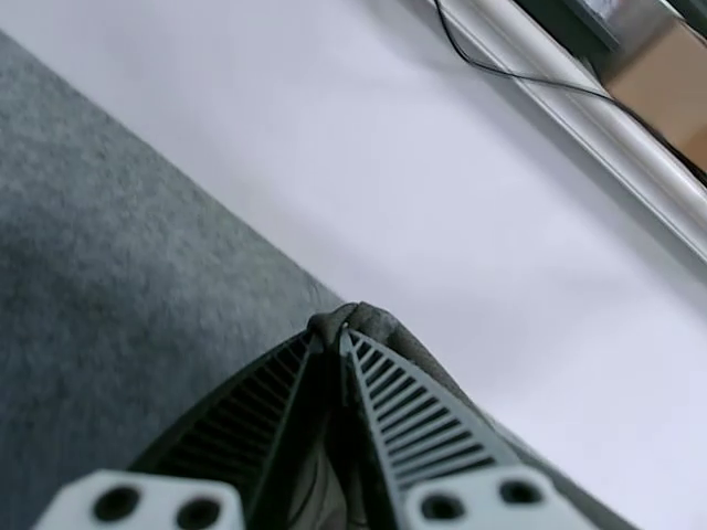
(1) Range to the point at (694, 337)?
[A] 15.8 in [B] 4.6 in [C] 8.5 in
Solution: A
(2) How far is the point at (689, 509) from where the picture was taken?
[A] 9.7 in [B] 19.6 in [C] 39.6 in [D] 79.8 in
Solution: B
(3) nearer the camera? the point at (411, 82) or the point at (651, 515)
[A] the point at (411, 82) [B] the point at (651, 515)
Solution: A
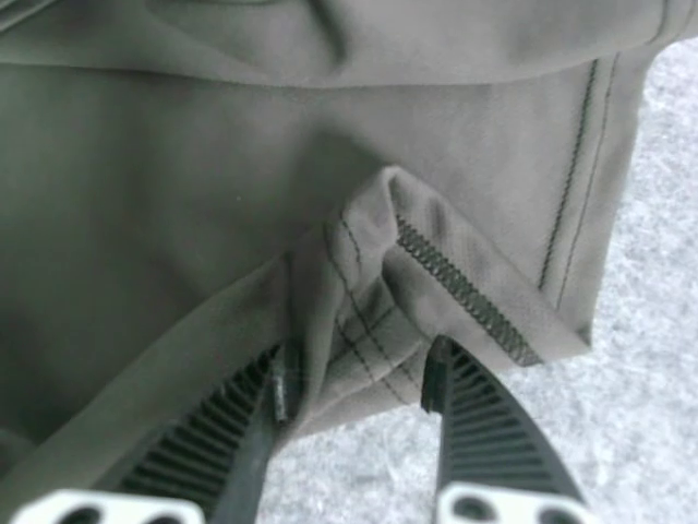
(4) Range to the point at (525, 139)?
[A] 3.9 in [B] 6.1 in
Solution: B
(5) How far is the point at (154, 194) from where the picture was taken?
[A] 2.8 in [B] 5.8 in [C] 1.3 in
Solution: B
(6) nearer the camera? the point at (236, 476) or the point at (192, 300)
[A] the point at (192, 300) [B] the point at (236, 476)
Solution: B
